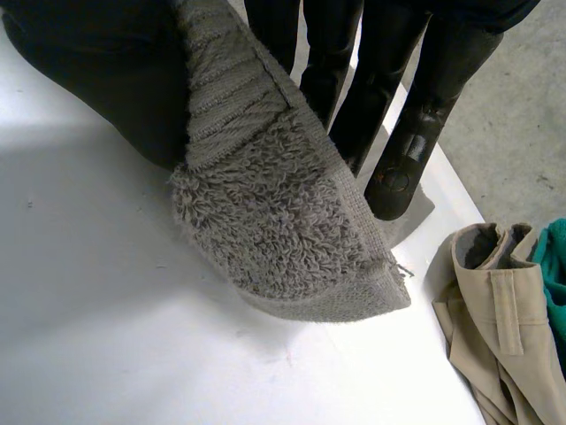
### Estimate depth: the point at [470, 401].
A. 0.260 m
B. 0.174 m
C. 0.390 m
A. 0.260 m

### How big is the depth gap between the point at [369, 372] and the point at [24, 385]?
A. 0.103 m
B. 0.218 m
A. 0.103 m

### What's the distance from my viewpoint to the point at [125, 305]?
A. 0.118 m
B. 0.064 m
A. 0.118 m

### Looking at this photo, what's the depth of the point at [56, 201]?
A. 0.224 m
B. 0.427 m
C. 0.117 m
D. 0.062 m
C. 0.117 m

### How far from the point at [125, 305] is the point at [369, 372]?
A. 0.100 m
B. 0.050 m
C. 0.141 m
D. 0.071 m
C. 0.141 m

